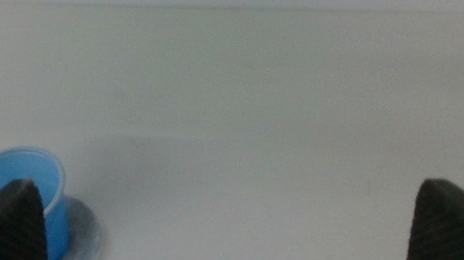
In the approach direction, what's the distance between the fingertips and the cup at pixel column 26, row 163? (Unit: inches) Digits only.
10.9
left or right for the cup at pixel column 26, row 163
left
